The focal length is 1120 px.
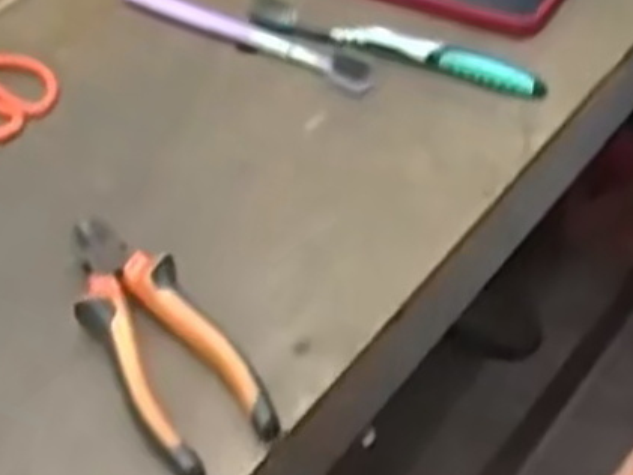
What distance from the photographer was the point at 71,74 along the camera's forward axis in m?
0.66

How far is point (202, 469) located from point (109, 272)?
0.382ft

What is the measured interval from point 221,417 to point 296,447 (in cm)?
4.1

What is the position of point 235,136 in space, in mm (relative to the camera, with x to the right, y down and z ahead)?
(-45, -56, 618)

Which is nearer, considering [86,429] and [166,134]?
[86,429]

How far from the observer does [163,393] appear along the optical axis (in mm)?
492

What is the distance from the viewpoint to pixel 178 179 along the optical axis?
60.3 centimetres

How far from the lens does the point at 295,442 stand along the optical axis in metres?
0.51

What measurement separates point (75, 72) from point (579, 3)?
0.992 ft

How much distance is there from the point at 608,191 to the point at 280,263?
2.930 feet

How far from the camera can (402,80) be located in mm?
629

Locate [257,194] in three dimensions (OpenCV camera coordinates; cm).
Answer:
(-3.1, -2.3, 59.1)

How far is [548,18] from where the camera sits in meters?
0.66

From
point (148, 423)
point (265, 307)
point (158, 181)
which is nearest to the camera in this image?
point (148, 423)

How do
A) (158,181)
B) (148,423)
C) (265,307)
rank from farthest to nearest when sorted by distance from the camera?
(158,181) → (265,307) → (148,423)

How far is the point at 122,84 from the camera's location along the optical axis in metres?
0.65

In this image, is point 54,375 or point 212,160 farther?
point 212,160

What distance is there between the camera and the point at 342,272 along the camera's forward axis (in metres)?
0.55

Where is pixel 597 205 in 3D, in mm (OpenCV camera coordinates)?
(343, -40, 1366)

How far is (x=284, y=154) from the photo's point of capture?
0.61m

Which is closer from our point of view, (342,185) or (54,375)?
(54,375)

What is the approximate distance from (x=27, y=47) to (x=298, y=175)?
0.20m

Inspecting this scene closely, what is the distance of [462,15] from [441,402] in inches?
24.03
